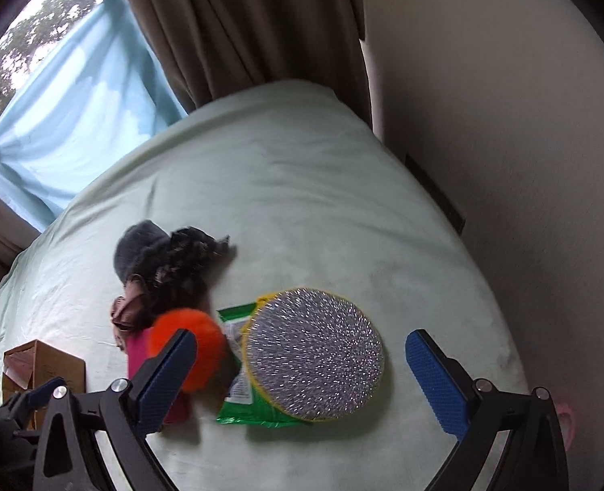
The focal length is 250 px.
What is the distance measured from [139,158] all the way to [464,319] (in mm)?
641

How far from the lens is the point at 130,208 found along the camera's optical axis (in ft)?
1.319

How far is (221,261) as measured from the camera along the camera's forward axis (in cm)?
26.6

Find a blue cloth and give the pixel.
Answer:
(69, 119)

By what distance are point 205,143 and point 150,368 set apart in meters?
0.456

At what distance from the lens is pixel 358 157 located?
307 millimetres

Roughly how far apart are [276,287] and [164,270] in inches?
4.86

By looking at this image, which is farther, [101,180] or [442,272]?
[101,180]

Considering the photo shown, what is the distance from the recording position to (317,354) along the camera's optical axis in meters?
0.146

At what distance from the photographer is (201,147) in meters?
0.429

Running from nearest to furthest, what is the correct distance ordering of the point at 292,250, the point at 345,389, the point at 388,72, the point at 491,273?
the point at 345,389, the point at 292,250, the point at 491,273, the point at 388,72

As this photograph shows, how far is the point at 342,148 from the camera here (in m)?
0.325

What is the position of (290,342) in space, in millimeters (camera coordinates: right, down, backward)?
(-7, 61, -149)

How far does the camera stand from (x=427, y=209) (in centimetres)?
23.6

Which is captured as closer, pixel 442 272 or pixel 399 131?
pixel 442 272

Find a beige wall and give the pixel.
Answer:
[501, 147]

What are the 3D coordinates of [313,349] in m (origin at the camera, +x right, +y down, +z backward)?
(0.008, 0.065, -0.148)

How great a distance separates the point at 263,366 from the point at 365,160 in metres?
0.268

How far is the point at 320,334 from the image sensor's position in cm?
15.5
